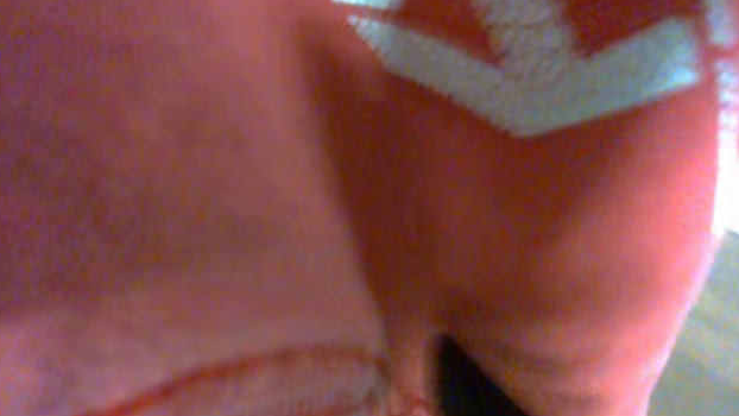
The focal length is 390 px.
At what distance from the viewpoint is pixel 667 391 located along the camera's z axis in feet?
0.83

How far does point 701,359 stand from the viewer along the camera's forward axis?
0.26m

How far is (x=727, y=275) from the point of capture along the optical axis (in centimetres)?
30.7

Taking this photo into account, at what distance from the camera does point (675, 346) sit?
0.27 meters

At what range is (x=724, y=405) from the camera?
0.800ft

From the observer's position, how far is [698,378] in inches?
10.08

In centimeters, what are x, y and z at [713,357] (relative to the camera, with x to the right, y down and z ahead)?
(23.8, 10.3, 26.4)

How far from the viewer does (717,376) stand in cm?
25.6

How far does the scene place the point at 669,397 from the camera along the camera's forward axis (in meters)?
0.25

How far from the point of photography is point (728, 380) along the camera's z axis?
9.98 inches
